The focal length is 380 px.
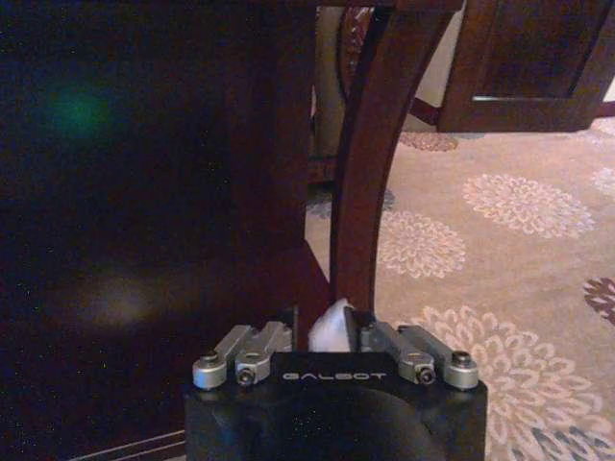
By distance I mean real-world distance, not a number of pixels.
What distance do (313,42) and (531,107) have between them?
1656 millimetres

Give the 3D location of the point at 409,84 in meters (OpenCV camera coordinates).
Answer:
(0.117, -0.163, 0.410)

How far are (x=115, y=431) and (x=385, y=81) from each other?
2.094 ft

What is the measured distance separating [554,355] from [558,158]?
4.021 feet

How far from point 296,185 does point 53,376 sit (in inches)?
23.79

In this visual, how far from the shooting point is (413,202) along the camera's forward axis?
1.349m

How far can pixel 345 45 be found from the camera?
102.3 centimetres

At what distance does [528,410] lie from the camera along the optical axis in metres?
0.744

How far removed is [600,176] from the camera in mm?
1588

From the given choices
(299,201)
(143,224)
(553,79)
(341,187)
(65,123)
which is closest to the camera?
(341,187)

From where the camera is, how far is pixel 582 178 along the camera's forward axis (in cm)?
156.3

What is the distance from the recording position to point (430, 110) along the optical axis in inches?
78.93

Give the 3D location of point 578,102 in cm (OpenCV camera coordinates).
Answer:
(142.3, -68.0, 192.4)

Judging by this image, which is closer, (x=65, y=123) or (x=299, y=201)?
(x=65, y=123)

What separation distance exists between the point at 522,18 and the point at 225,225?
1.684 metres

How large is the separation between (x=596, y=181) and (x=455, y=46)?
0.864 m

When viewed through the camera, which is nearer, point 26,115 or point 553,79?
point 26,115

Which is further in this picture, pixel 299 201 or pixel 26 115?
pixel 299 201

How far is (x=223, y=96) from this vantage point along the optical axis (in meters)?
0.703

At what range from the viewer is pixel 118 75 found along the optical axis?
1.939 feet

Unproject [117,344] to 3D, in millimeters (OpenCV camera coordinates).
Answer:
(-349, 209, 702)

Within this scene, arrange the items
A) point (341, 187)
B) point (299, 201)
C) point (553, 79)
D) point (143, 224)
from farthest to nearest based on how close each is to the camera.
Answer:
point (553, 79)
point (299, 201)
point (143, 224)
point (341, 187)

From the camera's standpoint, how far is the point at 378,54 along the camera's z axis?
37.1cm
